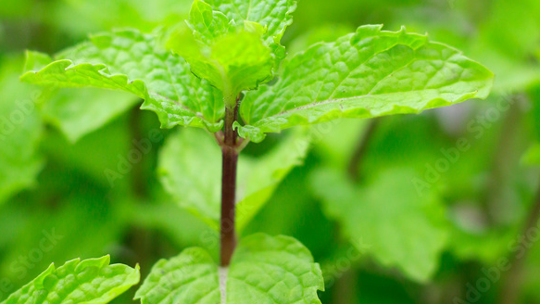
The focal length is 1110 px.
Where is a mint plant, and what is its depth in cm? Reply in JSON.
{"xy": [268, 279], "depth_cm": 20.1}
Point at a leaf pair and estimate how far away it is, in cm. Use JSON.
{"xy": [257, 54], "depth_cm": 19.3}
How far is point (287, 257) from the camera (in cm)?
20.4
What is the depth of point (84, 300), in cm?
19.1
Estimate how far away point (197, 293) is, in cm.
20.0
